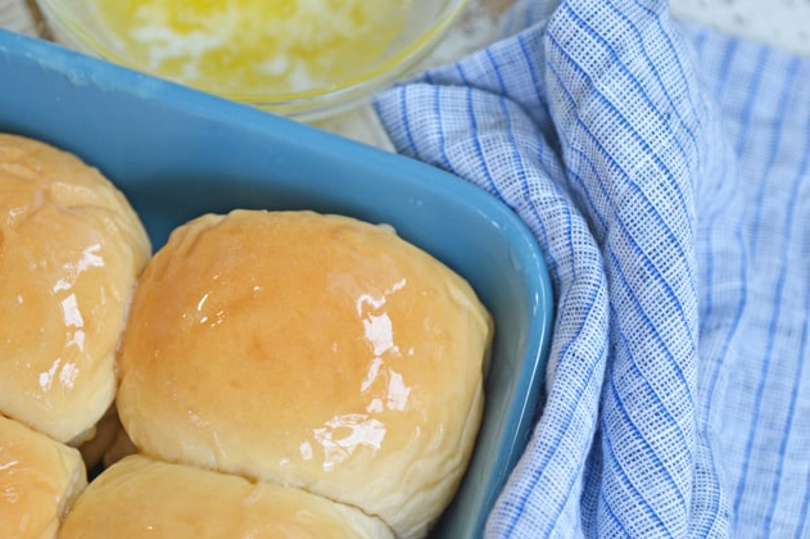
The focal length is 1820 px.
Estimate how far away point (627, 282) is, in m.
0.374
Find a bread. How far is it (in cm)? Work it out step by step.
Location: (310, 362)
Edge pixels: (132, 306), (479, 416)
Apparent size = sqrt((479 - 132)^2 + (416 - 306)^2) = 364 px
True size: about 7.3 cm
Distance from the camera = focal length * true size / apparent size = 1820 * 7.3 / 364 = 36.5 cm
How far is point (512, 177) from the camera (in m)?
0.381
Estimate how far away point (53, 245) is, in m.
0.372
